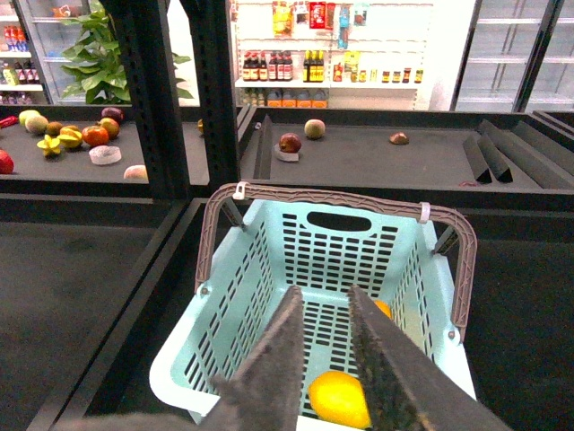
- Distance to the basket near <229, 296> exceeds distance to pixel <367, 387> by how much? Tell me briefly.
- 38.5 cm more distance.
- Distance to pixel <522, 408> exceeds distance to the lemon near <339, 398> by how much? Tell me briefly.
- 7.1 cm more distance.
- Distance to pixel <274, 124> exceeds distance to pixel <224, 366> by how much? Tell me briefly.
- 112.4 cm more distance.
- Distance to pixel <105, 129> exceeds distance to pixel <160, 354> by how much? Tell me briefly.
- 101.5 cm more distance.
